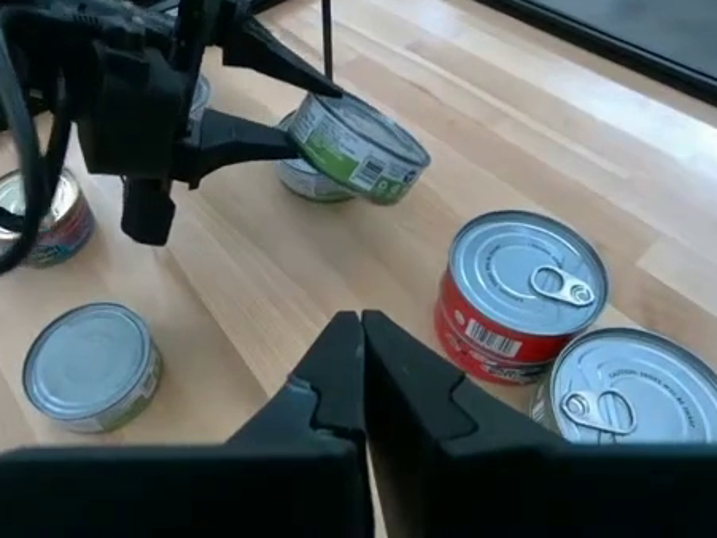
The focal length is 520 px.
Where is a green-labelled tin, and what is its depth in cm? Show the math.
Position in the image: (358, 147)
Opposite edges: (300, 108), (412, 183)
Apparent size = sqrt((412 - 300)**2 + (183 - 108)**2) = 135 px
Real size ~ 7.9 cm
Distance from the camera = focal length * real size / apparent size = 520 * 7.9 / 135 = 30.4 cm
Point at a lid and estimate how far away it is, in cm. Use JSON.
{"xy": [638, 393], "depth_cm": 24.3}
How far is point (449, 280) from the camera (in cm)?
30.1
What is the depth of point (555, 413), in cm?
24.3
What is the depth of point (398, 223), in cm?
44.9
